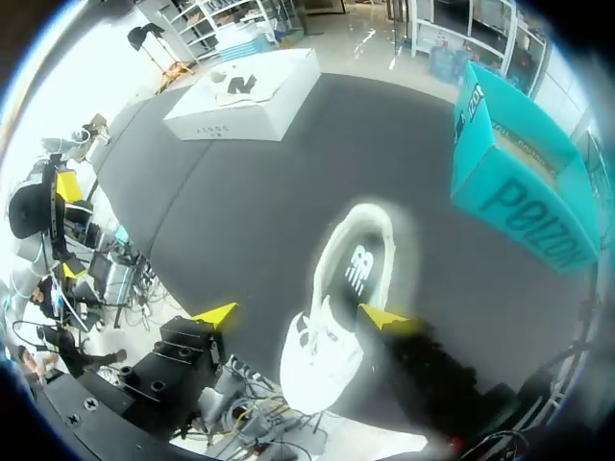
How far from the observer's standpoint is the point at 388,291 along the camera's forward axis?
265 millimetres

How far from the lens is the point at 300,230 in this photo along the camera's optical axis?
0.326m

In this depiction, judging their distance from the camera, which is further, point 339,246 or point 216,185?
point 216,185

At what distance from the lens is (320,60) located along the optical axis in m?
1.715

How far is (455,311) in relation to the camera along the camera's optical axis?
22.6 centimetres

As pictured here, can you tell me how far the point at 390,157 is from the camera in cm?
32.5

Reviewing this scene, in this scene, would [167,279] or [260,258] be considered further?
[167,279]

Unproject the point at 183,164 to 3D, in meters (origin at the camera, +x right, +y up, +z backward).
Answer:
(-0.324, 0.187, -0.467)

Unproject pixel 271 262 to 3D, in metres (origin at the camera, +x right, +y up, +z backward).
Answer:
(-0.048, -0.048, -0.322)

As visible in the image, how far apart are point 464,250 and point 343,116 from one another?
1.154 feet

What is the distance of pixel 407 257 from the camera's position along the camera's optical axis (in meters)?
0.271

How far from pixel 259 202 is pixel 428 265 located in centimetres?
30.4

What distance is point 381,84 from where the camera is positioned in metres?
0.391

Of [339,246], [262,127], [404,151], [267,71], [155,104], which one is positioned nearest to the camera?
[339,246]

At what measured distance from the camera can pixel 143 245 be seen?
427mm

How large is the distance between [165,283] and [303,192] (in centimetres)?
35.6

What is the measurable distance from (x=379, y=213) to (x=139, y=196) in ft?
2.246

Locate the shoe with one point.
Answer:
(342, 307)
